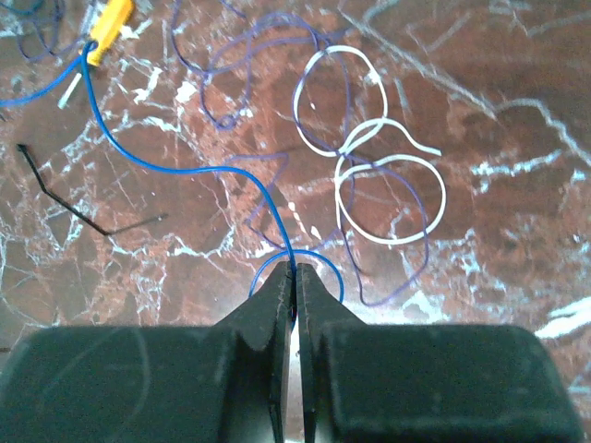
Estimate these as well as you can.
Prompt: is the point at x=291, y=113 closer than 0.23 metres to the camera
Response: no

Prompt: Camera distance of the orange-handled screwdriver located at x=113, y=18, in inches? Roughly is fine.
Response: 13 inches

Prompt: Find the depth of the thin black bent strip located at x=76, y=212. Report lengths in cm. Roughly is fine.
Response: 39 centimetres

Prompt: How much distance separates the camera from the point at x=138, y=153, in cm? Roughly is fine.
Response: 36 centimetres

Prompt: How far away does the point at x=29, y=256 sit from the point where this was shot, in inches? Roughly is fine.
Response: 17 inches

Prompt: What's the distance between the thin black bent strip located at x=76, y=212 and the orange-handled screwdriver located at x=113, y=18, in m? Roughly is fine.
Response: 0.20 metres

